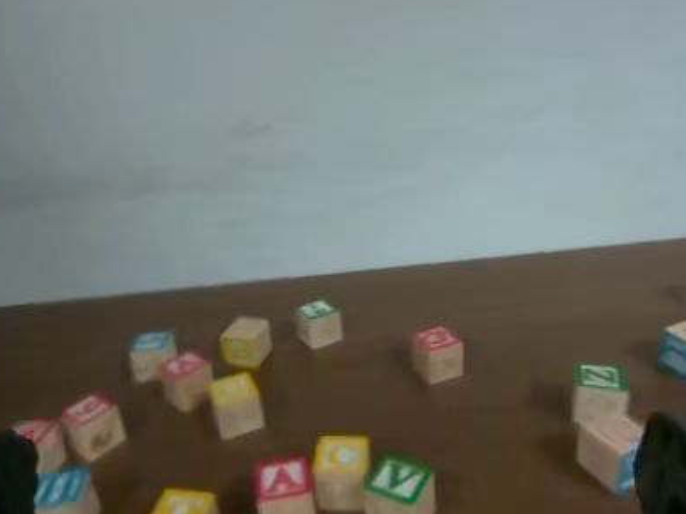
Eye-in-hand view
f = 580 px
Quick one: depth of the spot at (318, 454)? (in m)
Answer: ~0.346 m
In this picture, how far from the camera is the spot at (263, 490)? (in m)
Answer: ~0.322 m
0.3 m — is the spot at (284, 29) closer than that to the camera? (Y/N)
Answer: N
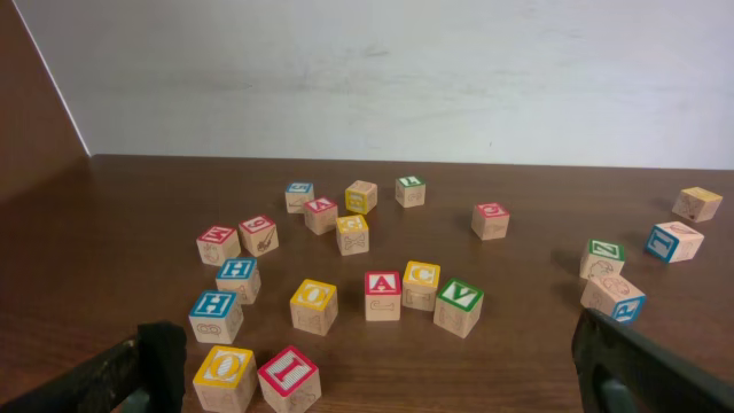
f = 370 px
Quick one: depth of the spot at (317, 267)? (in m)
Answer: ~0.389 m
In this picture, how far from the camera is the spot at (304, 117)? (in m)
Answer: ~0.602 m
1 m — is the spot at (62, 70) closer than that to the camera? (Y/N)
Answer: Y
